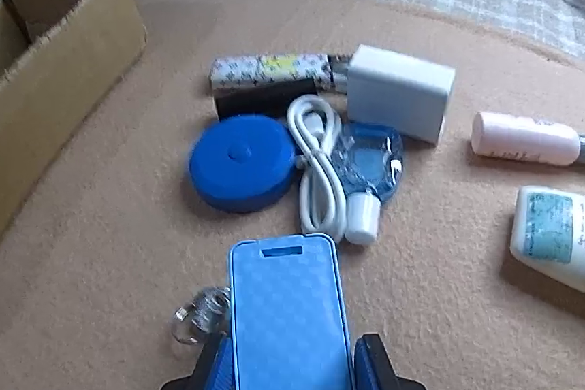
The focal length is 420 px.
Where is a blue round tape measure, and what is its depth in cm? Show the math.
Location: (242, 162)
Edge pixels: (188, 164), (294, 164)
Apparent size = 294 - 188 = 106 px
True size ≈ 4.9 cm
Distance = focal length × true size / apparent size = 420 × 4.9 / 106 = 19.4 cm
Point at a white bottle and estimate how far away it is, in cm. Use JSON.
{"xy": [500, 134], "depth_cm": 17.0}
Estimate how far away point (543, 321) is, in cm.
14.4
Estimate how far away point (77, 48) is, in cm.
19.7
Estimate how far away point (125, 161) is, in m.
0.210
